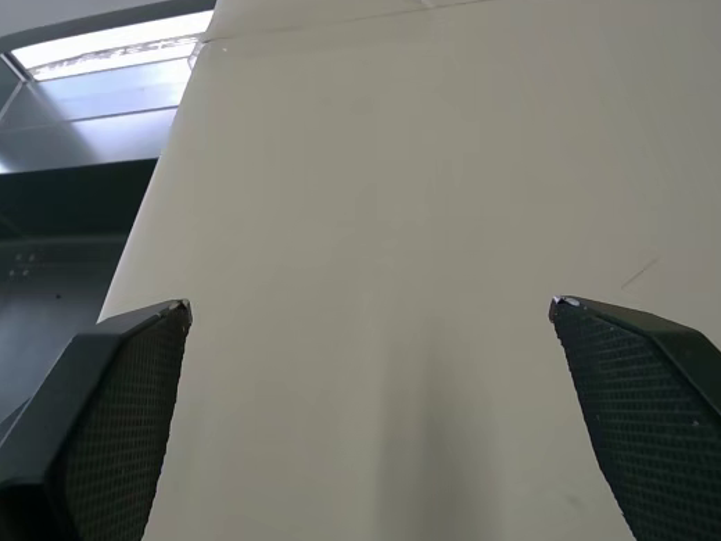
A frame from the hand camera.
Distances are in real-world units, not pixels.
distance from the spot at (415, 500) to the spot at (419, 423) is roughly 2.2 centimetres
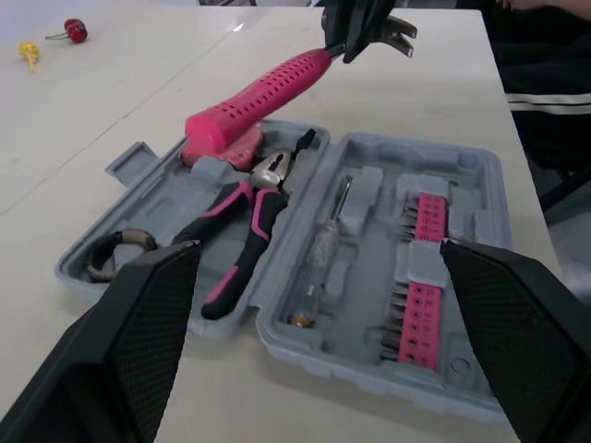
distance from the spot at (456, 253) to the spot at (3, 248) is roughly 30.4 centimetres
